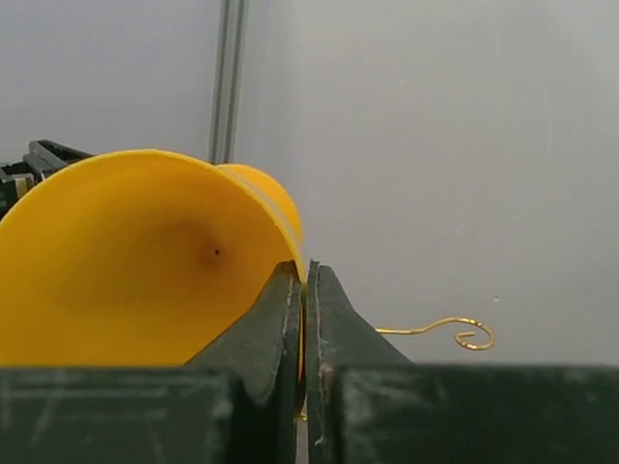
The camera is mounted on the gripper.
Input: Estimate the camera's range to the spot at (481, 30). [meters]
Output: 0.580 m
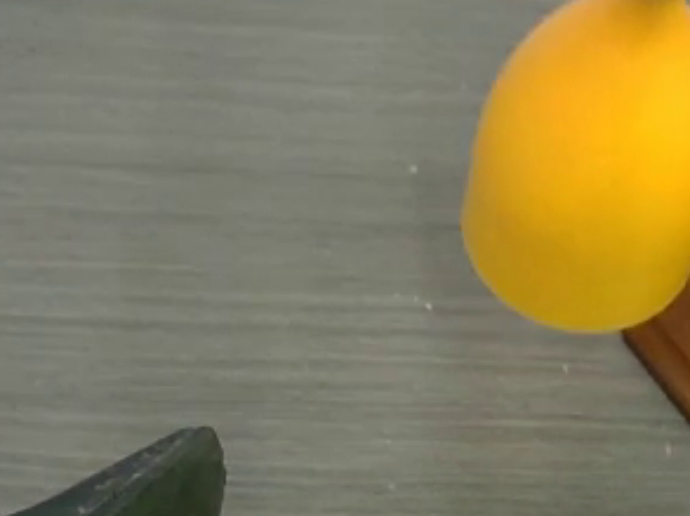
Input: Estimate the camera's range to the spot at (474, 246). [meters]
Output: 0.303 m
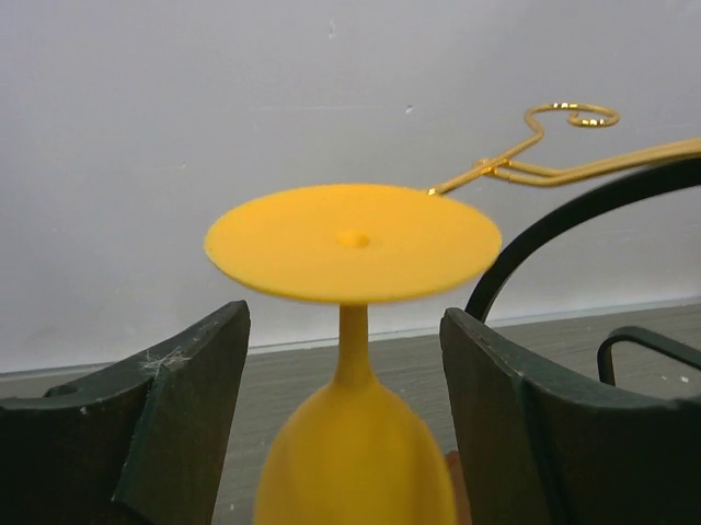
Input: Estimate the camera's range to the spot at (83, 348). [meters]
Output: 0.422 m
